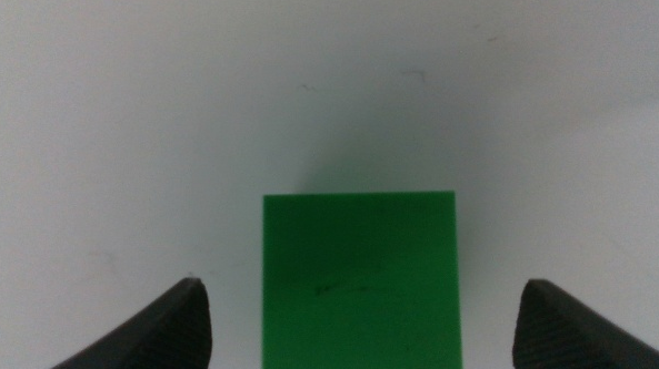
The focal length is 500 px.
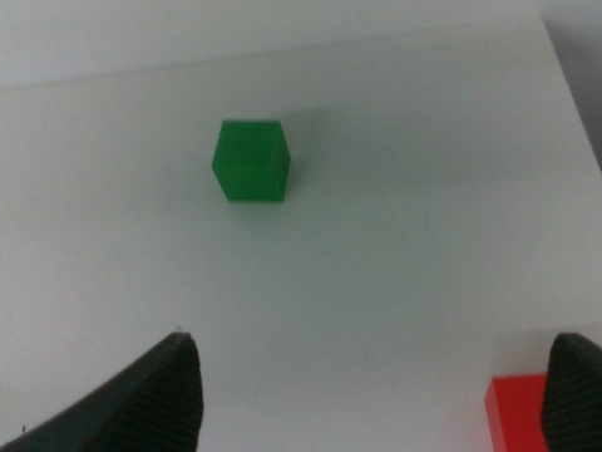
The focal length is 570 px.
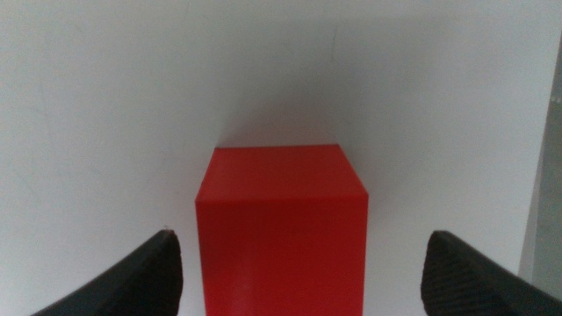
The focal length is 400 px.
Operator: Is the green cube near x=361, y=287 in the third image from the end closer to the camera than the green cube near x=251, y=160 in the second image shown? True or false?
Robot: True.
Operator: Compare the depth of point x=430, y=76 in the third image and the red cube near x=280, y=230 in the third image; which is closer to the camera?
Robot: The red cube near x=280, y=230 in the third image.
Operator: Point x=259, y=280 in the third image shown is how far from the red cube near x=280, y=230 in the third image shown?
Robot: Roughly 1.8 cm.
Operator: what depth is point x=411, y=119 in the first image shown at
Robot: Roughly 17.7 cm.
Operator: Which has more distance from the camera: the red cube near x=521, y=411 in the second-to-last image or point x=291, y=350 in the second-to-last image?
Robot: Point x=291, y=350 in the second-to-last image.
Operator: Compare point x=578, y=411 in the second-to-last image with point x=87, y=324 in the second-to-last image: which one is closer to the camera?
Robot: Point x=578, y=411 in the second-to-last image.
